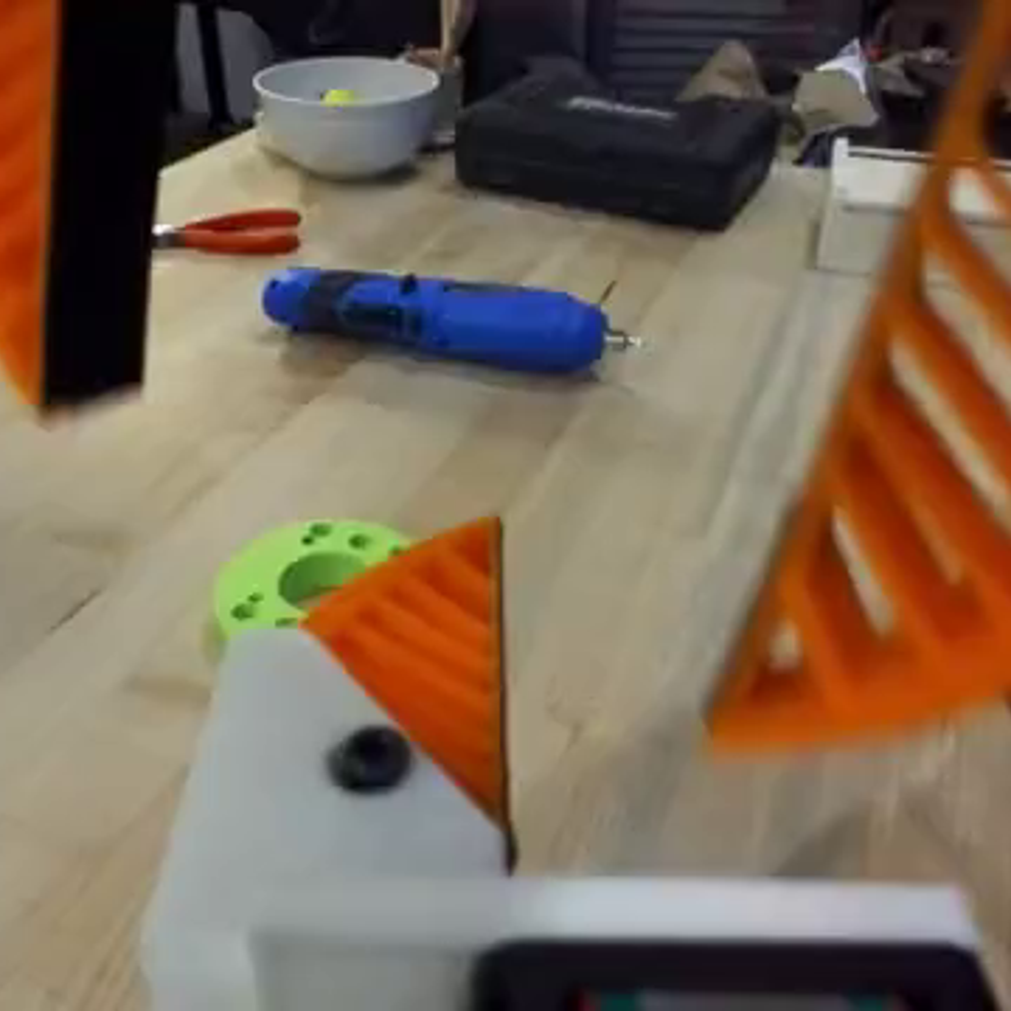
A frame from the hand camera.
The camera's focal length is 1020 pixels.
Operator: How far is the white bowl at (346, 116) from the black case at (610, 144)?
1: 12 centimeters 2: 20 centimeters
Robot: 2
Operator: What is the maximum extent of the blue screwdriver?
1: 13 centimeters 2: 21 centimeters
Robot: 2
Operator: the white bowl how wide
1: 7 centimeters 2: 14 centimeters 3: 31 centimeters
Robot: 2
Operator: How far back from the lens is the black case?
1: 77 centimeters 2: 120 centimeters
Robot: 1
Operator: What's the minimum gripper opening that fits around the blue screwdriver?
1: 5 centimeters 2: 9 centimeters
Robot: 1
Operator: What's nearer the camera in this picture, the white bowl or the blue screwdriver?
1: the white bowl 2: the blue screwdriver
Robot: 2
